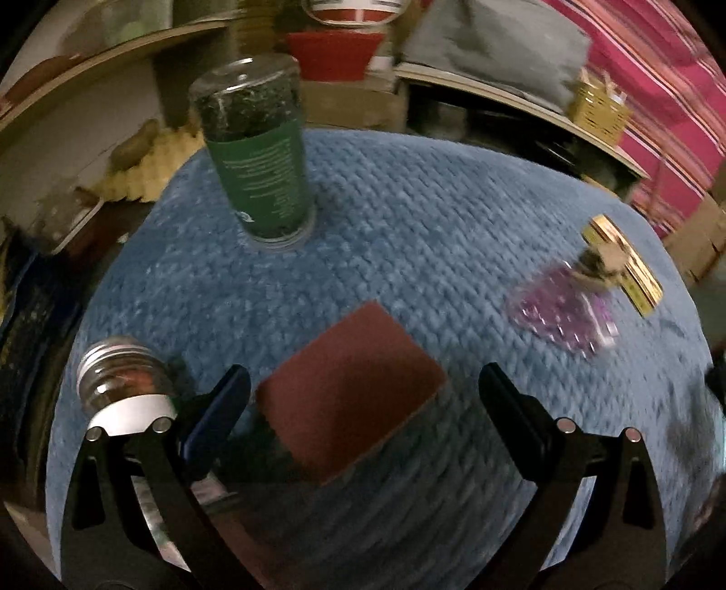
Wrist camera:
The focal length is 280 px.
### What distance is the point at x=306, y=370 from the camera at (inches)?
5.1 inches

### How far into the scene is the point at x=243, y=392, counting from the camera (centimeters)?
9.9 centimeters

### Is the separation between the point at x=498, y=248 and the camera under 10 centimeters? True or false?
False

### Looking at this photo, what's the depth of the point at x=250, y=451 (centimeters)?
11.3 centimeters

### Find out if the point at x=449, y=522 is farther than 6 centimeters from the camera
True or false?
True

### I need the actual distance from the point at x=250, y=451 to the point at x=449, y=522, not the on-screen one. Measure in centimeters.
10.4 centimeters

